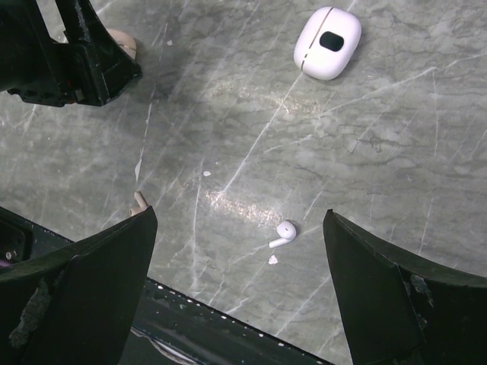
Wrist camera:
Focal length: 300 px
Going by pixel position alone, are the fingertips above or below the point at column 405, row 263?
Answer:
above
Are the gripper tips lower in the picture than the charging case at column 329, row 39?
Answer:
yep
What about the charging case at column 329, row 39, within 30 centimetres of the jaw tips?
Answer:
yep
